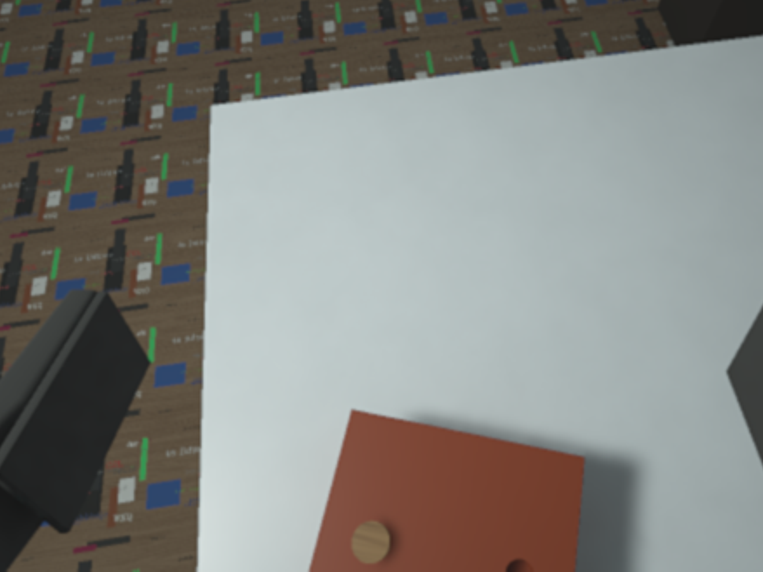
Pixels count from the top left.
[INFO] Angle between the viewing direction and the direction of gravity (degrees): 24°
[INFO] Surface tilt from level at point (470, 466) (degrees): 0°
